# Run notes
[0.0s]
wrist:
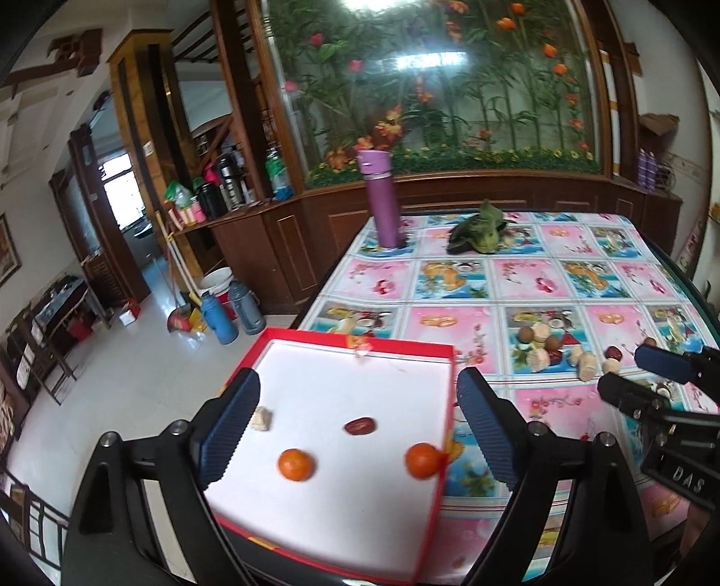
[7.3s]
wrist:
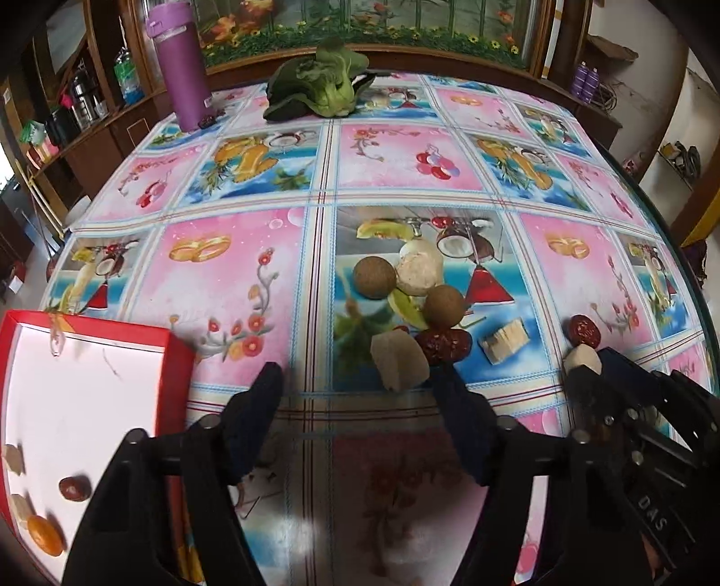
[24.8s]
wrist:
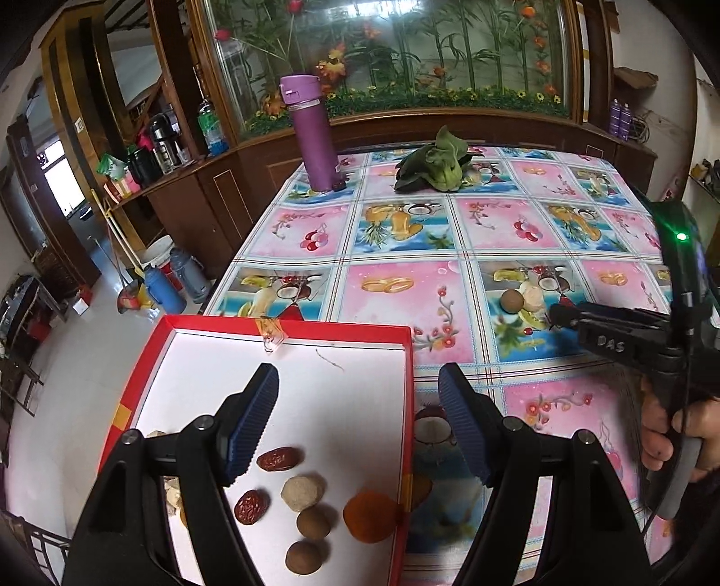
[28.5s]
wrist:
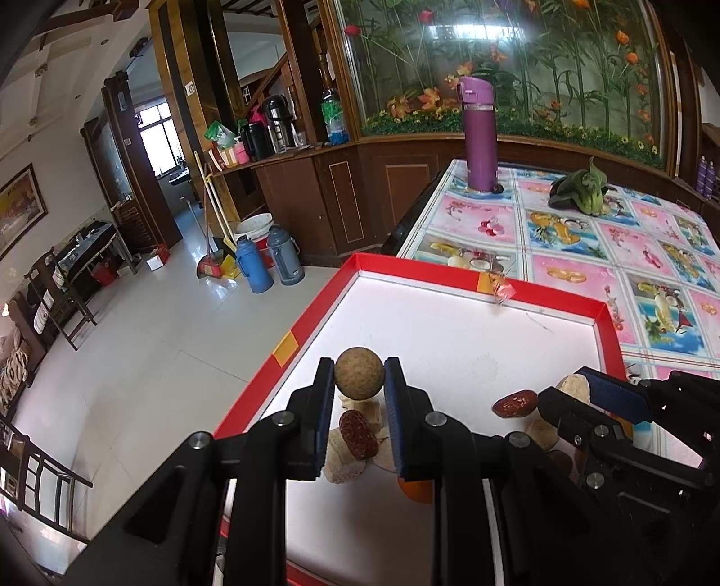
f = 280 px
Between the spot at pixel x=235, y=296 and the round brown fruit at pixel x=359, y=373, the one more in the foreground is the round brown fruit at pixel x=359, y=373.
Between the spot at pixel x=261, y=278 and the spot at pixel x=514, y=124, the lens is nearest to the spot at pixel x=514, y=124.
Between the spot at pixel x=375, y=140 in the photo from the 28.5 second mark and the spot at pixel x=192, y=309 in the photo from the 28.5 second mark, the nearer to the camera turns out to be the spot at pixel x=375, y=140 in the photo from the 28.5 second mark.
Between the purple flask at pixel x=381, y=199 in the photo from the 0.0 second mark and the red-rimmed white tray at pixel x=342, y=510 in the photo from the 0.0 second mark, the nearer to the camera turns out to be the red-rimmed white tray.
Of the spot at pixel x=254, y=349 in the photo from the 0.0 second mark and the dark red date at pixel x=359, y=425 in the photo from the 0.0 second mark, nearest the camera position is the dark red date at pixel x=359, y=425 in the photo from the 0.0 second mark.
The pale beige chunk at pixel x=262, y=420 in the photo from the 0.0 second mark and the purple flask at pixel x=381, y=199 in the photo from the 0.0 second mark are 47.1 cm apart.
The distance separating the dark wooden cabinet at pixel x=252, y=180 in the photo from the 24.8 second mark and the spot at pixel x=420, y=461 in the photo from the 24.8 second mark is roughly 147.8 cm.
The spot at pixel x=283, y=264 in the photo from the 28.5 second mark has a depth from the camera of 158.0 cm.
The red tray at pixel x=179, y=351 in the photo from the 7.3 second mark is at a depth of 11.6 cm.
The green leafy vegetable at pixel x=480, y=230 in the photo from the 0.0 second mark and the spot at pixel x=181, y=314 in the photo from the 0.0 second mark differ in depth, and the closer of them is the green leafy vegetable at pixel x=480, y=230 in the photo from the 0.0 second mark.
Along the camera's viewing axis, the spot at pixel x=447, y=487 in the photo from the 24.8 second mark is 14.8 cm out.
